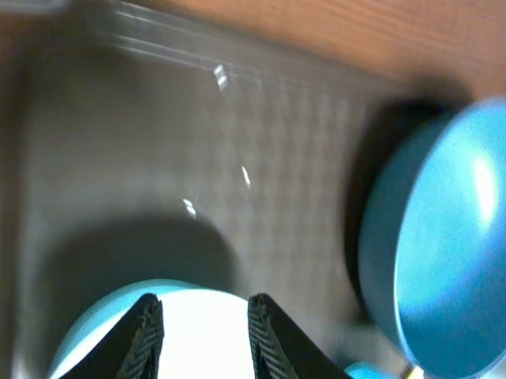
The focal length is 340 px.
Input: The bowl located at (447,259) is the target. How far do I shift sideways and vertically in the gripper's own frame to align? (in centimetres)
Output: Go 21.8 cm right and 11.6 cm down.
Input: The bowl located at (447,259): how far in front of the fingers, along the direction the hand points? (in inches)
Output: 6.8 in more.
